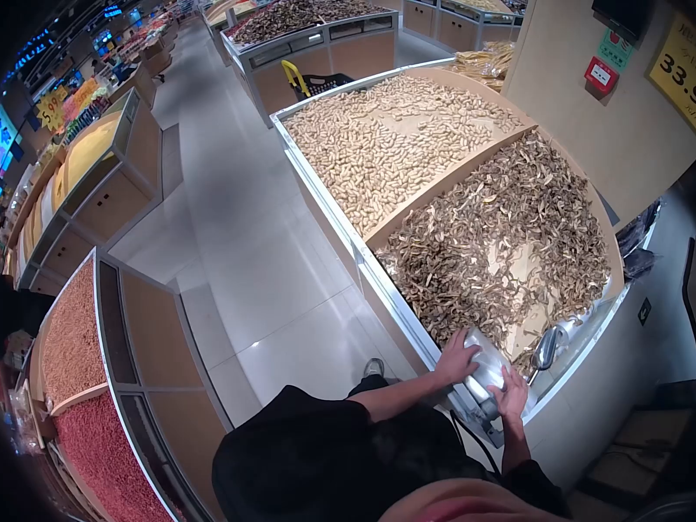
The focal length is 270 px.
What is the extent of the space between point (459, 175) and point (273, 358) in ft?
4.558

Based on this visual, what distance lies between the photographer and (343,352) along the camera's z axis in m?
1.470

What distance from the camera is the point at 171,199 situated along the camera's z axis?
7.206 ft

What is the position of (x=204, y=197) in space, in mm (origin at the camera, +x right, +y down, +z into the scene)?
(-1354, -578, 2177)

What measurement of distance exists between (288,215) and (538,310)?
173.5 cm

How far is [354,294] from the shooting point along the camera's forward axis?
159.3 cm

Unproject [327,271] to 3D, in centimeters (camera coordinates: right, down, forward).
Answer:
(-13.4, 6.4, 170.6)

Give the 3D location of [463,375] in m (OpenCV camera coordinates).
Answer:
(0.264, 0.271, 0.537)

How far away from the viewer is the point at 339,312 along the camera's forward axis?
5.145 feet

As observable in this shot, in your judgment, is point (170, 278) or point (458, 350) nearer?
point (458, 350)

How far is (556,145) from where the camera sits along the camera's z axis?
648 millimetres

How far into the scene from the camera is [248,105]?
280.4cm

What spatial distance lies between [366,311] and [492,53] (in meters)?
1.868

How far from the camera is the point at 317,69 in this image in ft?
6.574

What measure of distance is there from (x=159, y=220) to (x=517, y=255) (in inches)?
109.07

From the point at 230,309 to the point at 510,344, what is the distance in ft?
5.400

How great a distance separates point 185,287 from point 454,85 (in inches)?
84.95

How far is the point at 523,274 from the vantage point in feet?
2.156

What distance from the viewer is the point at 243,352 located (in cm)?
153.6
